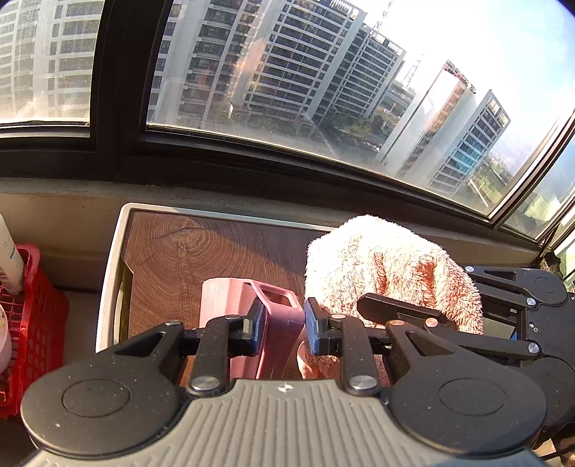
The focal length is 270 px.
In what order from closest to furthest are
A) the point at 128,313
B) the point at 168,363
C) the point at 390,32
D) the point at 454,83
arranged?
the point at 168,363 → the point at 128,313 → the point at 390,32 → the point at 454,83

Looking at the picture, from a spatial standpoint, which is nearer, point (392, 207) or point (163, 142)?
point (163, 142)

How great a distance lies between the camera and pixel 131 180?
31.0 cm

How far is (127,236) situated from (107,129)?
14.2 centimetres

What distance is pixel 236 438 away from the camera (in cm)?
4.3

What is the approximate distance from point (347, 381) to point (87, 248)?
0.404 meters

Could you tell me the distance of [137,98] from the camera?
249 millimetres

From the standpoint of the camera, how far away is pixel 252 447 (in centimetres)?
4.1

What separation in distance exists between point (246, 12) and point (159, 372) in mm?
352

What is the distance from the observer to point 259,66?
0.299 meters

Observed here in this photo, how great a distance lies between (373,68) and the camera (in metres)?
0.330

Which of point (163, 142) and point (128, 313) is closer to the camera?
point (128, 313)

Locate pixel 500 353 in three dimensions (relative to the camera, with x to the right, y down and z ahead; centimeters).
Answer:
(10.1, 5.3, 8.7)

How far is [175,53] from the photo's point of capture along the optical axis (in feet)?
0.818

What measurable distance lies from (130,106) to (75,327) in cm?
35.0

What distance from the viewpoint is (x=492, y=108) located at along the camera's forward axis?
41.5cm

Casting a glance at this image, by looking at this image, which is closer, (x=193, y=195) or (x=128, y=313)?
(x=128, y=313)

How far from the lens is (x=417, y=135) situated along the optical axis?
453 millimetres

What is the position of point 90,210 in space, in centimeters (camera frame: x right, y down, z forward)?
(-25.7, -3.9, 28.6)

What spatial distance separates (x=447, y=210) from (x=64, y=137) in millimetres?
769

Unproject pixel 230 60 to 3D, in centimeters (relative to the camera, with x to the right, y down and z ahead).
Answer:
(-7.0, -22.7, 28.1)

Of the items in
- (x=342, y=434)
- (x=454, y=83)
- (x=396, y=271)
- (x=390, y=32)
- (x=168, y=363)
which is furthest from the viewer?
(x=454, y=83)

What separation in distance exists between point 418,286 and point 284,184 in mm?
294
